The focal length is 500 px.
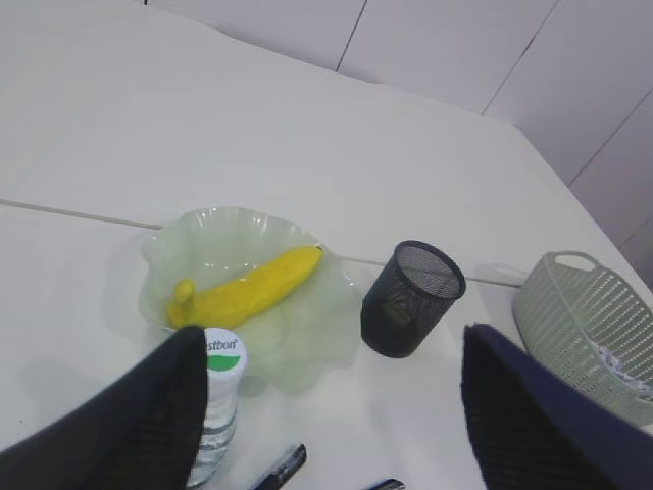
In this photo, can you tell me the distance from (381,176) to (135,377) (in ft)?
2.49

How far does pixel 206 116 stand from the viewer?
75.6 cm

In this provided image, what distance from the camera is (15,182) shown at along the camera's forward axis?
52.2 cm

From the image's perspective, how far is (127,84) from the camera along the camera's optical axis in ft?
2.41

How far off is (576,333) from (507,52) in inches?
30.78

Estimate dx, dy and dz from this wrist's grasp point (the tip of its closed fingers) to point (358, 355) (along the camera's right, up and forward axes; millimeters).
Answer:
(31, -103, 411)

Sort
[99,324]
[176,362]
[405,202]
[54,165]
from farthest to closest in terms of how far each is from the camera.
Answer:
[405,202] > [54,165] > [99,324] > [176,362]

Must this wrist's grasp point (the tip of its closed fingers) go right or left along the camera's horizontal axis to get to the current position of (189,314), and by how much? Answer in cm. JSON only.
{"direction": "left", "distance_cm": 11.6}

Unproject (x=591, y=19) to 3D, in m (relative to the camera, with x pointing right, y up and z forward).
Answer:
(0.579, 0.457, 1.111)

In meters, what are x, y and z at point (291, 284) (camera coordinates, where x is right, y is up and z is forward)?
(-0.037, -0.058, 0.513)

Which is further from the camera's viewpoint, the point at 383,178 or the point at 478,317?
the point at 383,178

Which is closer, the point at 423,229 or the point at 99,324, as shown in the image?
the point at 99,324

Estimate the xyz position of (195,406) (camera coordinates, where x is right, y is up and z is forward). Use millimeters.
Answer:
(-28, -38, 109)

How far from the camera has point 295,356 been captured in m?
0.49

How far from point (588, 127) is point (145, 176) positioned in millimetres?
1169

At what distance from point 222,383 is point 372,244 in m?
0.45

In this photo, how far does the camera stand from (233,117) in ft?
2.57

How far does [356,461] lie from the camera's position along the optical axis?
0.44 meters

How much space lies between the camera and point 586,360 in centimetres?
54.7

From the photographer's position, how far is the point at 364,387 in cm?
50.4

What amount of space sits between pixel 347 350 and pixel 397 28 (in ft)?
2.63

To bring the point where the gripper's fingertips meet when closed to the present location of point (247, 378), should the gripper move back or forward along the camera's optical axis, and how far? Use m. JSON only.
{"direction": "forward", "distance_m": 0.338}

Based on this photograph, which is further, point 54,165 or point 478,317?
point 478,317

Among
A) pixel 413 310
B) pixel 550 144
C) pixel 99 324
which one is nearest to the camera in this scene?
pixel 99 324

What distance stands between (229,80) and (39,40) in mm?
282

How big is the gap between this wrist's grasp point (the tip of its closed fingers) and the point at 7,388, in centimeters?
36.0

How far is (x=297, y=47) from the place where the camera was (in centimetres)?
106.2
